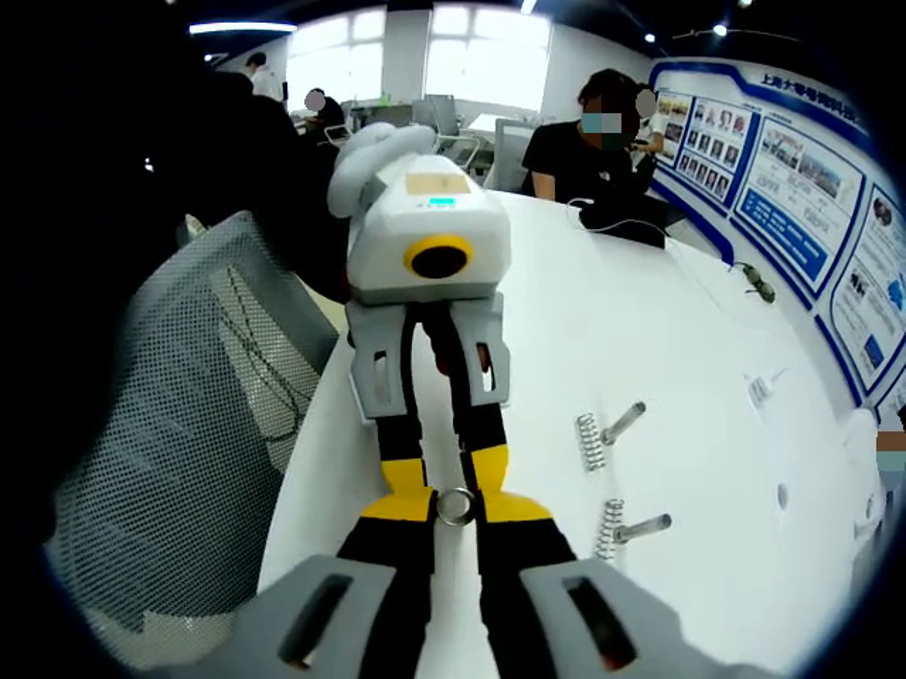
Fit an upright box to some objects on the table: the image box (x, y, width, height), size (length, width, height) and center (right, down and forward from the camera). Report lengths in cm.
silver metal pin: [613, 513, 59, 32]; [1.8, 1.1, 5.8]; [13.5, 13.9, 15.2] cm

